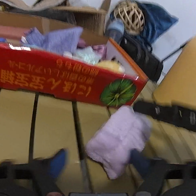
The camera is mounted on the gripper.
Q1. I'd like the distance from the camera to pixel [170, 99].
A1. Its depth is about 13.1 inches.

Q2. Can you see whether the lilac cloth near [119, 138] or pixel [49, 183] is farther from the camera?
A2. The lilac cloth near [119, 138] sits farther back.

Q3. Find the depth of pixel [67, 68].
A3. About 7.4 inches from the camera.

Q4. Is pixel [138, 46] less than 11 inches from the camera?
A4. no

